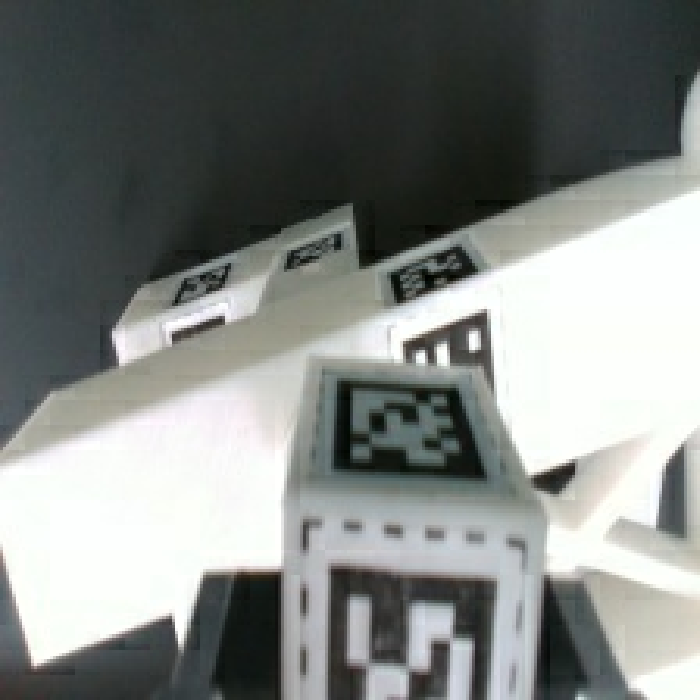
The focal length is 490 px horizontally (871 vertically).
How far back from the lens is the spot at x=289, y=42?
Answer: 19.4 centimeters
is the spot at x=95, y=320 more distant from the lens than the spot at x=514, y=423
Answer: yep
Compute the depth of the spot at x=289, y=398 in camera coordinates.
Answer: 11.3 centimeters
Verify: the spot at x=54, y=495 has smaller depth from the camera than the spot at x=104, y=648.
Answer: yep
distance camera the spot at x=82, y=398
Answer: 13.0 centimeters
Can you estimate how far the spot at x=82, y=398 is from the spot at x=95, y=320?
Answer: 8.8 centimeters
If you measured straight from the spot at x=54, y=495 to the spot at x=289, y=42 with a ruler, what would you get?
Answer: 12.5 centimeters
